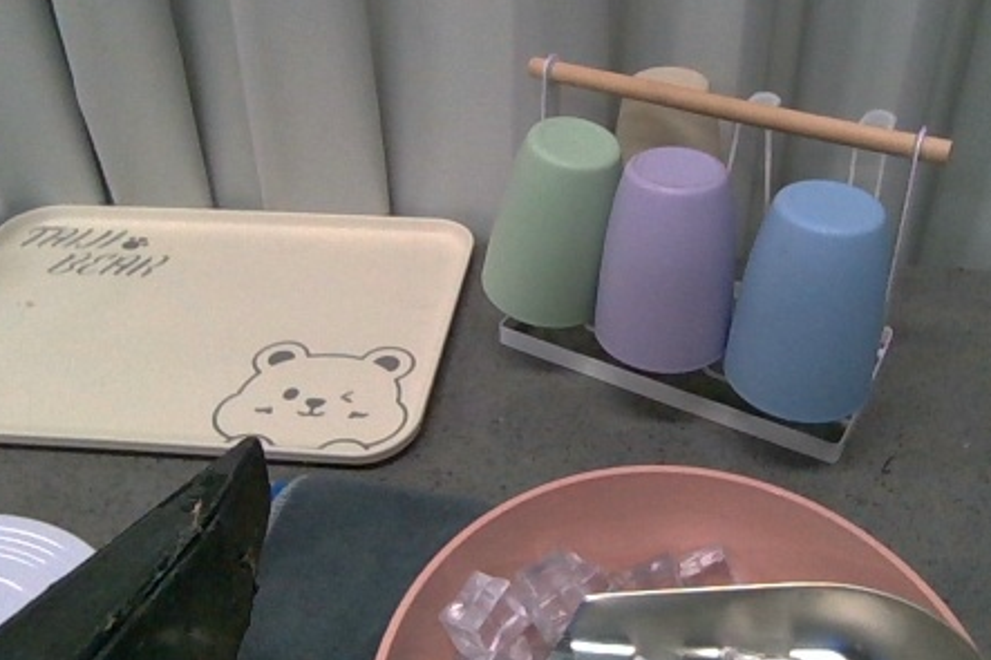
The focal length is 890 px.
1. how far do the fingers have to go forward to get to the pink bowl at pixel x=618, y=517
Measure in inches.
7.3 inches
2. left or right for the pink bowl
Right
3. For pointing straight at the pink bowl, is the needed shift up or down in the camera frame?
Down
